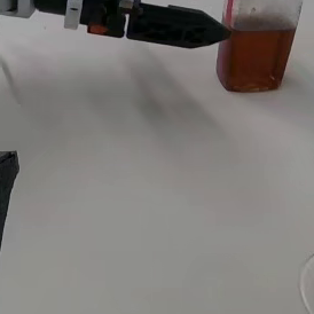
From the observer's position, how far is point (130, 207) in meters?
0.288

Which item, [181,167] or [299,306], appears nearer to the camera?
[299,306]

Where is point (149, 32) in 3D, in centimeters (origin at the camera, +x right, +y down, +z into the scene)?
(-0.6, -9.2, 33.0)

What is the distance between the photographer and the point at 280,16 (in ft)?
1.164

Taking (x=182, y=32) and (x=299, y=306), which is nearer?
(x=299, y=306)

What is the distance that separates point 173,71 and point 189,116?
69mm

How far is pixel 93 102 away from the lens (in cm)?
37.3

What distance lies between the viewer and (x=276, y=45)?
371 mm

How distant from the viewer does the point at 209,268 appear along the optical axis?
0.258 m

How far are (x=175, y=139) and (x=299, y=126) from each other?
0.100 metres

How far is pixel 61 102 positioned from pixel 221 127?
0.434 ft

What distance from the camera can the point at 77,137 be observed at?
1.108 feet

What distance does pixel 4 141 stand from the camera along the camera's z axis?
1.083ft

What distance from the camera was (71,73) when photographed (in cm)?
40.6

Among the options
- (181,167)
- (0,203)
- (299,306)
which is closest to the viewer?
(0,203)

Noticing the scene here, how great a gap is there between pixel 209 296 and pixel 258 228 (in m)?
0.058

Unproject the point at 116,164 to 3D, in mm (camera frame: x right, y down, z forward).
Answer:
(-29, 5, 318)

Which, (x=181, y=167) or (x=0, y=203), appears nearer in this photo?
(x=0, y=203)

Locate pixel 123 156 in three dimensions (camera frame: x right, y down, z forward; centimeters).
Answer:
(-2.5, -0.1, 32.5)

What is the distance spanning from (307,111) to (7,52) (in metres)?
0.283

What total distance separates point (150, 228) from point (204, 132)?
104 mm

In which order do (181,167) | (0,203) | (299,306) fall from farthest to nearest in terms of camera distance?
(181,167) → (299,306) → (0,203)

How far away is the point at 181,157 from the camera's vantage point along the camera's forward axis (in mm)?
328
